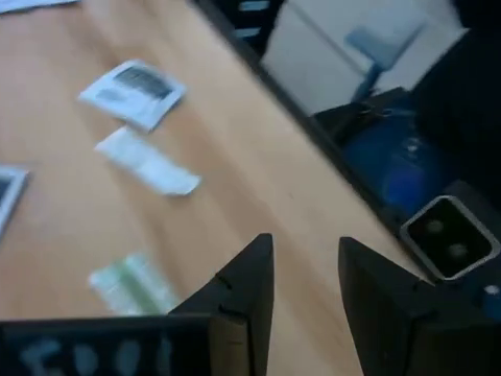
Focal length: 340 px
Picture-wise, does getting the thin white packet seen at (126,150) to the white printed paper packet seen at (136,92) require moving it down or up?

up

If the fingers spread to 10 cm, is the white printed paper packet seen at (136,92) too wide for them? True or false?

false

